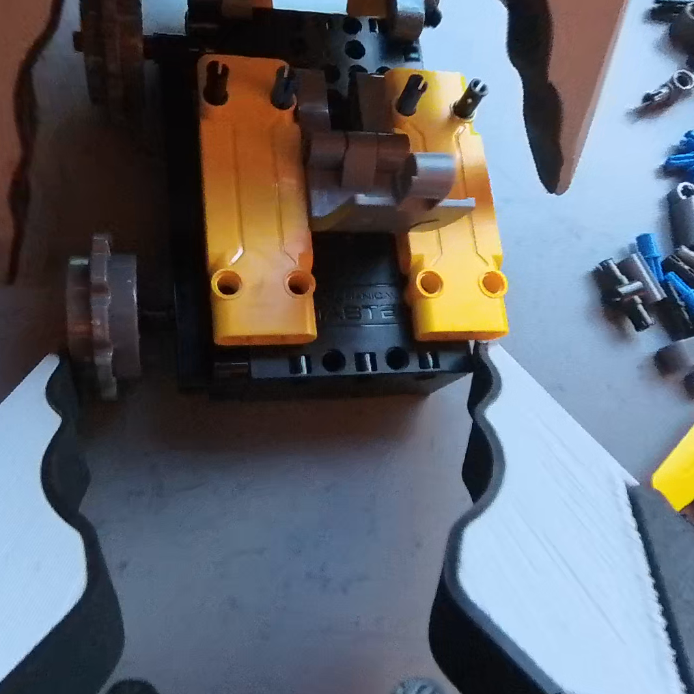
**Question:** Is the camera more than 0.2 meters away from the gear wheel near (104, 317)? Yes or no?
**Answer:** no

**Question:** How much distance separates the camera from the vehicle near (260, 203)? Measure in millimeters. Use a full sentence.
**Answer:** The distance from the camera to the vehicle near (260, 203) is 129 millimeters.

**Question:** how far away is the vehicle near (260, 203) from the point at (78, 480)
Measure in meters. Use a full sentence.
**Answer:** The distance of the point at (78, 480) from the vehicle near (260, 203) is about 0.073 meters.

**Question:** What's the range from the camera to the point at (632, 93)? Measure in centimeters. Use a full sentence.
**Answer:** Seen from the camera, the point at (632, 93) lies at a depth of 21.2 centimeters.

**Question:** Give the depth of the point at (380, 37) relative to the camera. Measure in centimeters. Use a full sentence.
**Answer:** The z-distance from the camera to the point at (380, 37) is 16.2 centimeters.

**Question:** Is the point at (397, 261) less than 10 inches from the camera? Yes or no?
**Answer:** yes

